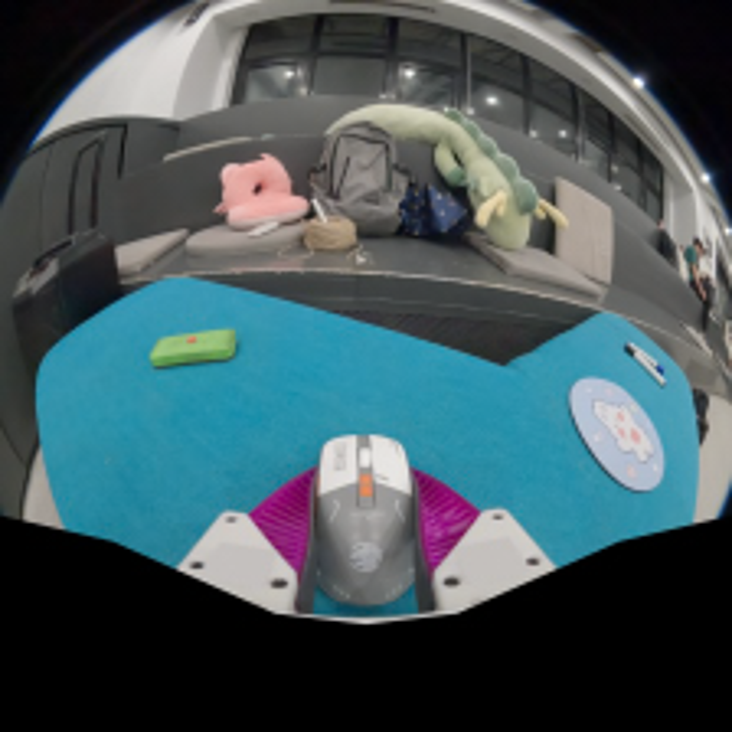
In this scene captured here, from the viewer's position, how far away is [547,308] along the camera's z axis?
0.654 meters

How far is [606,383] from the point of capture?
0.312 metres

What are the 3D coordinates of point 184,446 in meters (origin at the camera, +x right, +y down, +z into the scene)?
(-0.156, 0.070, 0.202)

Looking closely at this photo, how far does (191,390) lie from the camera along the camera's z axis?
0.844 feet

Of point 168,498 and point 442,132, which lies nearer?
point 168,498

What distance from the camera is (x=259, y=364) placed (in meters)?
0.305

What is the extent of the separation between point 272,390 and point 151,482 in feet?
0.496

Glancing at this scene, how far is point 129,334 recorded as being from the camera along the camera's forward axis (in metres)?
0.329

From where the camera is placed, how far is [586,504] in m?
0.170

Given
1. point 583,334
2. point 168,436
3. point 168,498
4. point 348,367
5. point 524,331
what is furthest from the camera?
point 524,331

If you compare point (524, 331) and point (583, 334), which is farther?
point (524, 331)

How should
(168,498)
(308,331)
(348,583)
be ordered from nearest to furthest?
1. (348,583)
2. (168,498)
3. (308,331)

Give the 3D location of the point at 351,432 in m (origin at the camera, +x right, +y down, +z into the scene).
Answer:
(-0.013, 0.058, 0.238)

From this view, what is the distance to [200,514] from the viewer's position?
157 mm

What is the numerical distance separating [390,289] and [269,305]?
284 millimetres

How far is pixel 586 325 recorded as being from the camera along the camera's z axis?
0.522 meters

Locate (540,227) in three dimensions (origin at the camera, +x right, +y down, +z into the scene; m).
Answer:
(0.827, -0.653, 1.049)

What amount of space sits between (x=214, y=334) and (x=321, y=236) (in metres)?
0.509

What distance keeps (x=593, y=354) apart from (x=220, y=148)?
1.369m

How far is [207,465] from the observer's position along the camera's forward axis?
192 millimetres

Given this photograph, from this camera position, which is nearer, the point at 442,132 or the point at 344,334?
the point at 344,334

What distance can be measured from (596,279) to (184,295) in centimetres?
167.3

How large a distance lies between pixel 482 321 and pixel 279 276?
1.614ft
